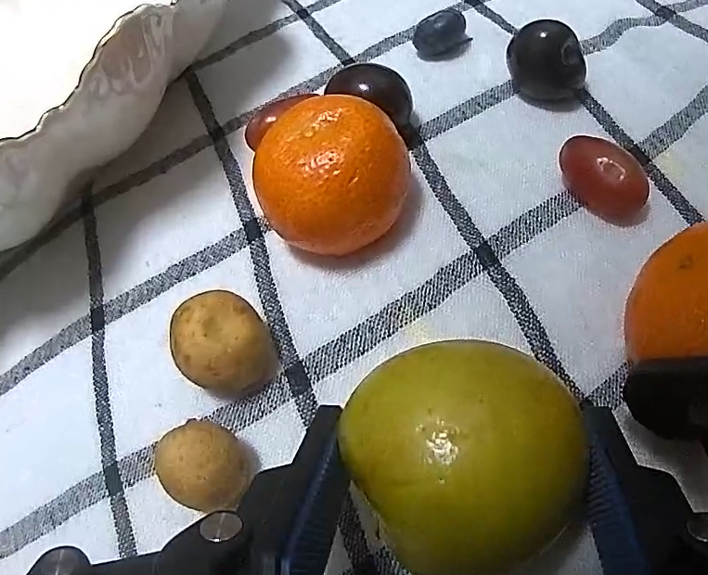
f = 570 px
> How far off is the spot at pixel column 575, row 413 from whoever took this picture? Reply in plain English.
Around 98 mm.
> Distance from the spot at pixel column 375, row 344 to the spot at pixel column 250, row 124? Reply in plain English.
Somewhere around 90 mm.
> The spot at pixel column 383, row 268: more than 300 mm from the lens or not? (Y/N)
N
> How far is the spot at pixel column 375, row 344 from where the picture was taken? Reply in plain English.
About 147 mm from the camera.
